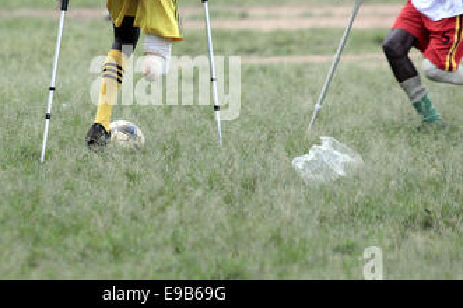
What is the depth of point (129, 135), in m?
11.617
